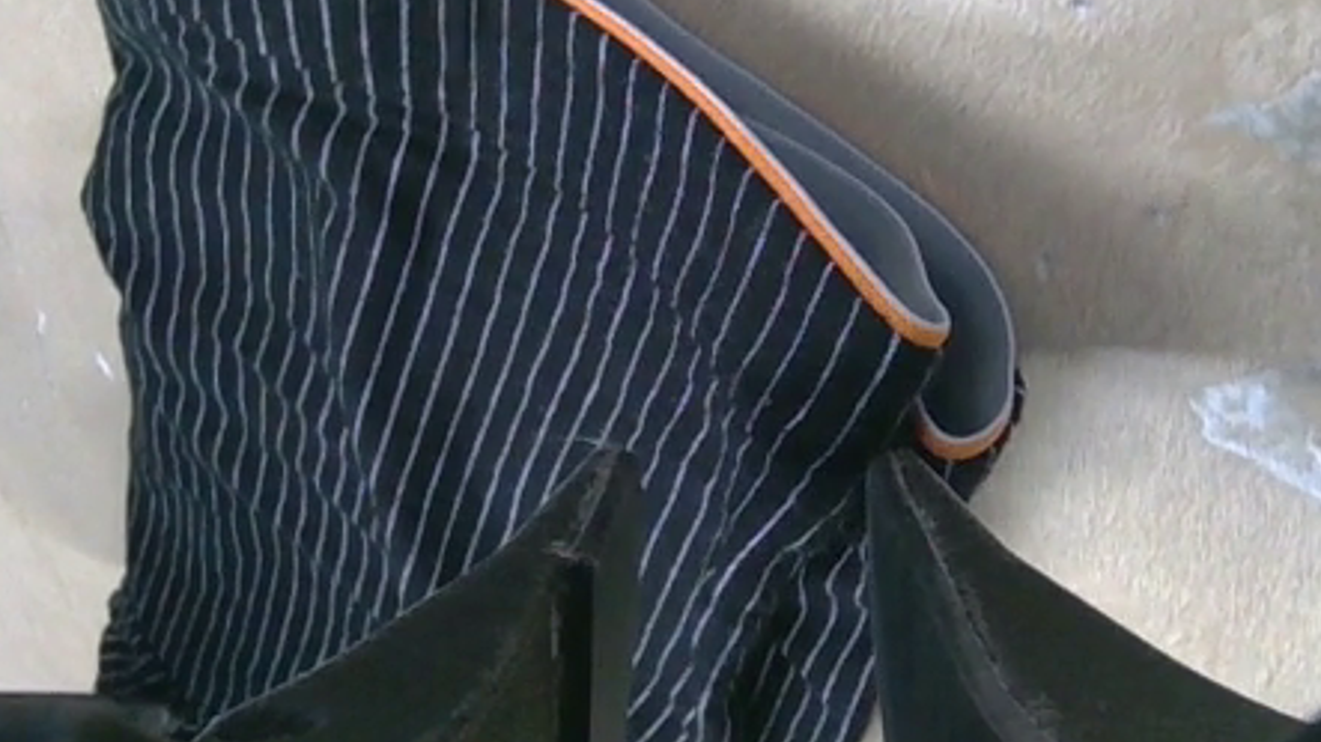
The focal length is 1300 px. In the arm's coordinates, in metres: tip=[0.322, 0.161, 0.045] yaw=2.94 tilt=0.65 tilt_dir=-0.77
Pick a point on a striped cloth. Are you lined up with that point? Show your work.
Striped cloth: pixel (493, 239)
Where the gripper would land if it went straight down: (822, 408)
Error right in the image ≈ -0.056 m
Error up in the image ≈ 0.007 m
Image right, in the arm's axes = (cos(yaw), sin(yaw)) = (cos(2.94), sin(2.94)) = (-0.980, 0.200)
Image up, in the arm's axes = (-sin(yaw), cos(yaw)) = (-0.200, -0.980)
Move = error right × image right + error up × image up = -0.056 × (-0.980, 0.200) + 0.007 × (-0.200, -0.980) = (0.053, -0.018) m
Goal = tip + move = (0.322, 0.161) + (0.053, -0.018) = (0.375, 0.143) m
Length of the move = √(0.053² + (-0.018)²) = 0.056 m
Lined up (within 0.02 m)? 0.056 ≥ 0.02, so no
